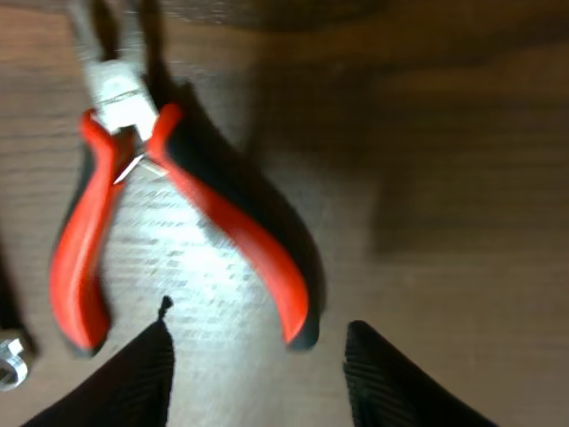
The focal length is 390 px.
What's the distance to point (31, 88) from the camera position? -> roughly 9.5 centimetres
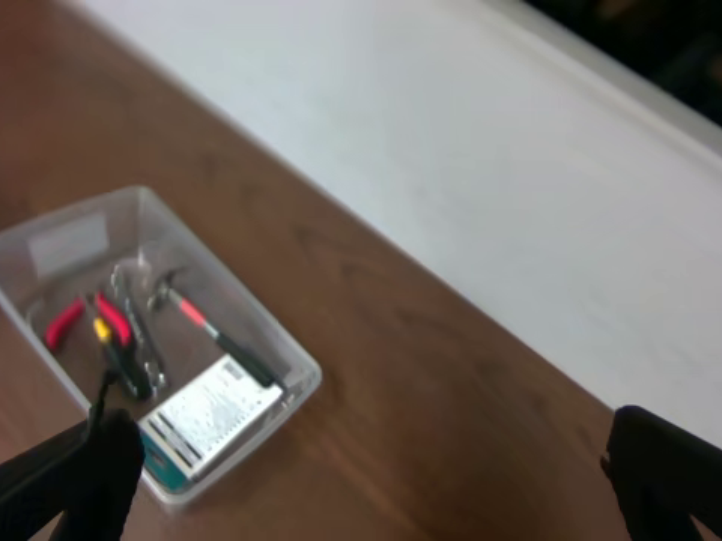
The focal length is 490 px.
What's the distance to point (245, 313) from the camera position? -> roughly 54.0 centimetres
